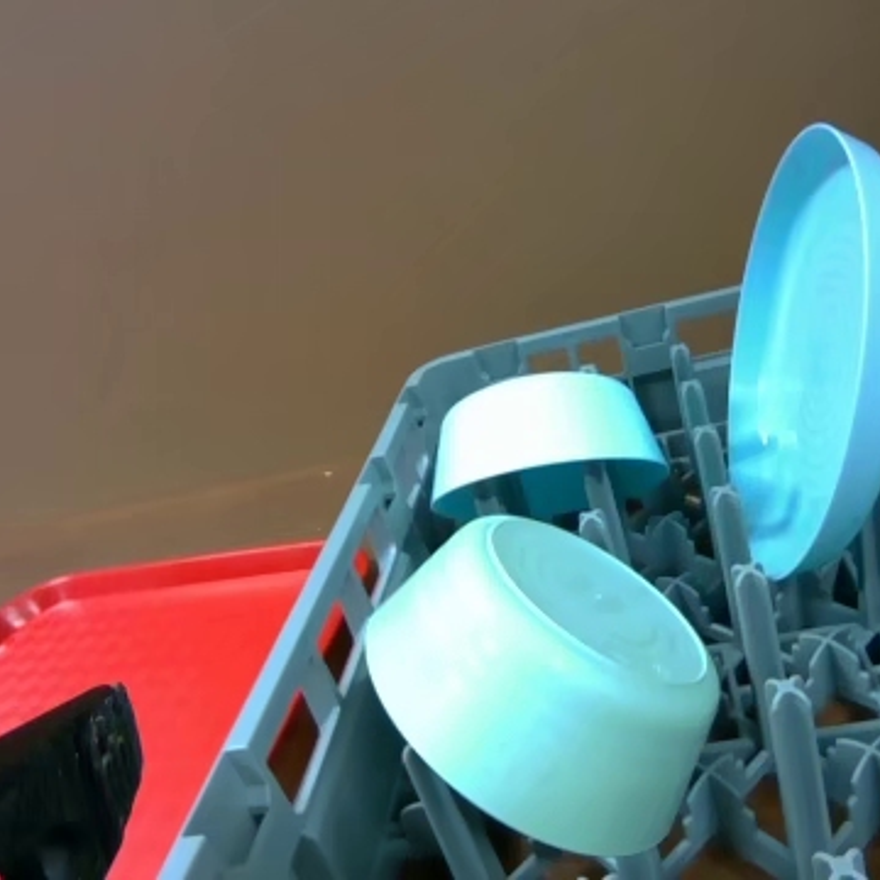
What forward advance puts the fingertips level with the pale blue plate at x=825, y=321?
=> 27.2 cm
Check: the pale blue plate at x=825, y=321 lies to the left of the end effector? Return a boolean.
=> False
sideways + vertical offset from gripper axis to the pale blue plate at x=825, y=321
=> Right by 13.6 cm, then down by 2.8 cm
